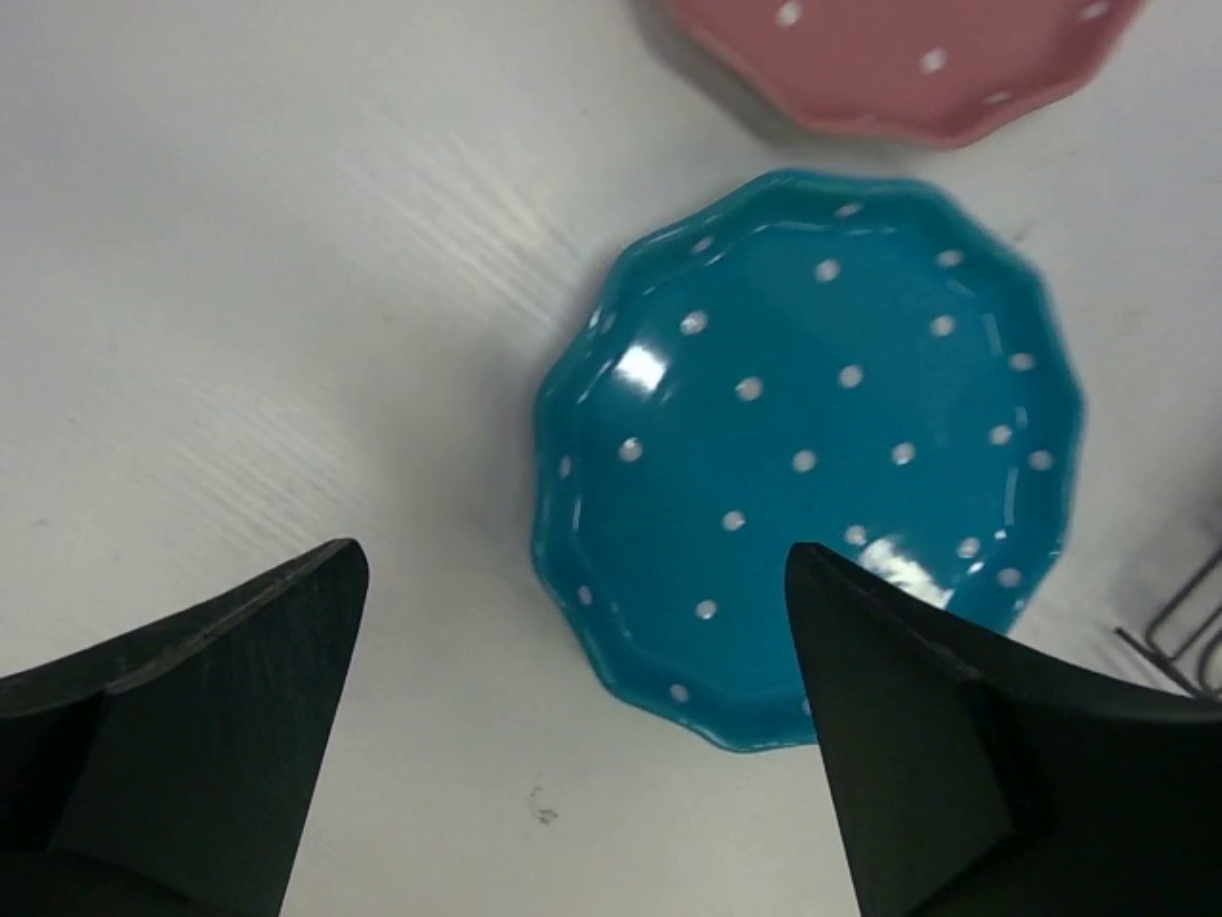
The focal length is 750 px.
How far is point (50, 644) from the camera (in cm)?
23.4
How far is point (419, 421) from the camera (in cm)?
24.2
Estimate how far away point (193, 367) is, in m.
0.226
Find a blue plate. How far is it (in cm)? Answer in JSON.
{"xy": [821, 362], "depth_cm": 25.3}
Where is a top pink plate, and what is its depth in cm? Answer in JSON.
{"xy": [930, 71], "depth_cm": 24.1}
